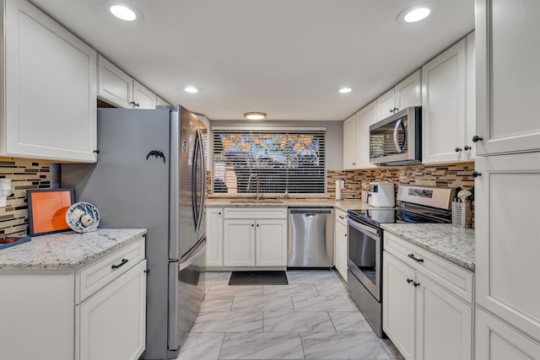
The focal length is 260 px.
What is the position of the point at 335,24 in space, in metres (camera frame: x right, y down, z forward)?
(0.37, -0.88, 1.46)

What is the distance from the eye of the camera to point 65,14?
1.39 metres

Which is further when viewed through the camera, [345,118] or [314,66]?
[345,118]

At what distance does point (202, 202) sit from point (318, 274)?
1902mm

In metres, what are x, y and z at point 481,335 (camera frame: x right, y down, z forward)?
(0.87, 0.64, 1.06)

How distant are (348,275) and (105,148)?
252 cm

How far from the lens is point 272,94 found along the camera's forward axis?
2.68 m

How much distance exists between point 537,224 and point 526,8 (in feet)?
2.37

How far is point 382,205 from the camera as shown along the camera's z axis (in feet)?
9.70

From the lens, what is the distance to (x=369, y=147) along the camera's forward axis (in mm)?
2797

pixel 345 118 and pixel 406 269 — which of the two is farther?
pixel 345 118

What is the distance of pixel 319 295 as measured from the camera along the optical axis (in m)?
2.75

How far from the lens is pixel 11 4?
3.90 feet

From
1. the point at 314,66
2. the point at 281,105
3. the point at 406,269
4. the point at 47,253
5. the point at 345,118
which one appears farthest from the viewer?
the point at 345,118

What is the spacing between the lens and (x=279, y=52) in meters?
1.79

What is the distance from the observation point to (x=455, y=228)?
1801 mm

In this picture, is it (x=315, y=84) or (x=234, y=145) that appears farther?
(x=234, y=145)

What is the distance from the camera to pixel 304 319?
228 centimetres

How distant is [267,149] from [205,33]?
251 cm

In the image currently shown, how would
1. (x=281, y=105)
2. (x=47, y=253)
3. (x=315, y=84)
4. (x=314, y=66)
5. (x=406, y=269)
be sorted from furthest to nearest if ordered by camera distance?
(x=281, y=105)
(x=315, y=84)
(x=314, y=66)
(x=406, y=269)
(x=47, y=253)

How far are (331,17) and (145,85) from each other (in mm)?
1813

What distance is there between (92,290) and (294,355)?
4.53 feet

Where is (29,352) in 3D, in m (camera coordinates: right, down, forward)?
(-1.03, 0.74, 1.11)
